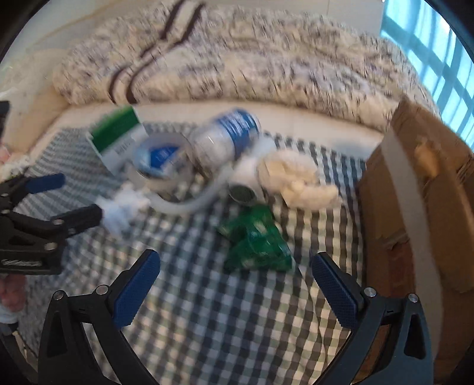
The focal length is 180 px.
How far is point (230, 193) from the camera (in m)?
0.200
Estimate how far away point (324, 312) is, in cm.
13.9
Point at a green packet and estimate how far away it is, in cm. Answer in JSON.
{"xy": [260, 246], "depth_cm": 15.9}
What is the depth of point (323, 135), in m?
0.288
